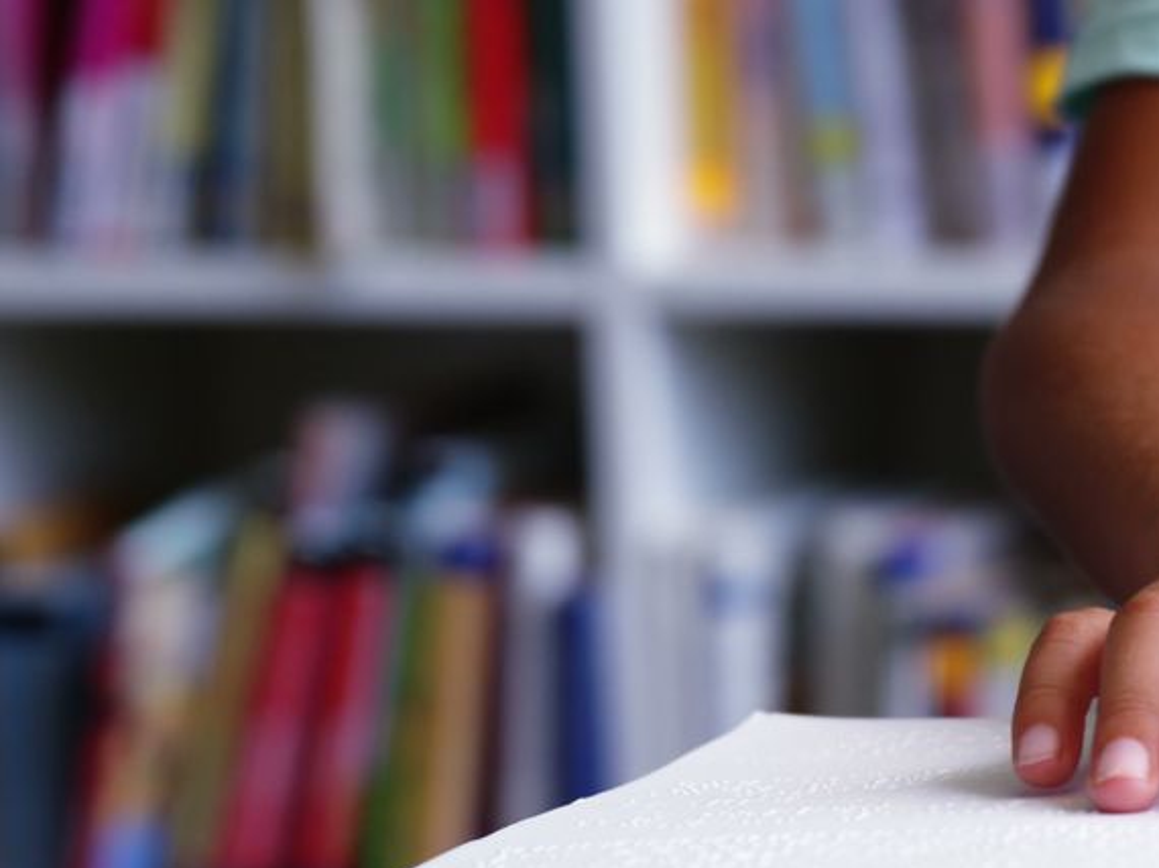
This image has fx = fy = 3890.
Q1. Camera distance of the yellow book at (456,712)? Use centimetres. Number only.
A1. 138.8

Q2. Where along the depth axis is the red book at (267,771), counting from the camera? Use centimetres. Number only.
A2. 139.9

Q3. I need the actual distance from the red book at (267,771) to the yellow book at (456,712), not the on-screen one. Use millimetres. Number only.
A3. 74

